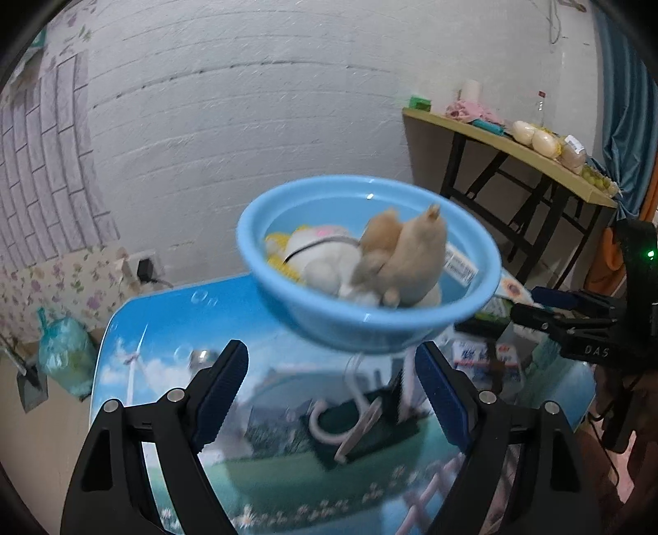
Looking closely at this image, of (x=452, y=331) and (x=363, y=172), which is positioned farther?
(x=363, y=172)

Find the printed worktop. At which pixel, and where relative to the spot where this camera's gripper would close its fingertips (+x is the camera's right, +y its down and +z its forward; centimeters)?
(164, 321), offset (-18.8, 1.8, 10.8)

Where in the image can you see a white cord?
(314, 426)

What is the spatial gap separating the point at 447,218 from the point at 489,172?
0.551 metres

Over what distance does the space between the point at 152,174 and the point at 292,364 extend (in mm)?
612

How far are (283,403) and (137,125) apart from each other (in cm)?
66.7

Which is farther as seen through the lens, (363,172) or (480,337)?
(363,172)

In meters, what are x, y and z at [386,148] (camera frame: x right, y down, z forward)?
(0.175, -0.393, 0.699)

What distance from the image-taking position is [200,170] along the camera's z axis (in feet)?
1.809

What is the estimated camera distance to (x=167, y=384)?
182mm

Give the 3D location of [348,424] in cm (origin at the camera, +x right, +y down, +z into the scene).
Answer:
(1.4, 11.2, 16.6)

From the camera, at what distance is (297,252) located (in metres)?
0.189

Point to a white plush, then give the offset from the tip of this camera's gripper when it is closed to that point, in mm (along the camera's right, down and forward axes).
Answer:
[329, 263], offset (0, -42, 22)

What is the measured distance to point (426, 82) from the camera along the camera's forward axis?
572 mm

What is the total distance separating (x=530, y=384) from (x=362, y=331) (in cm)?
20.6

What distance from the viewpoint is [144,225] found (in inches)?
22.32

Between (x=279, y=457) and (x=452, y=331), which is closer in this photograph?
(x=279, y=457)

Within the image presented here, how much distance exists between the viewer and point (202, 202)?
60.7cm

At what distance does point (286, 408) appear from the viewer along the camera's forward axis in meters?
0.182

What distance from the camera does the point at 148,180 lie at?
499 mm
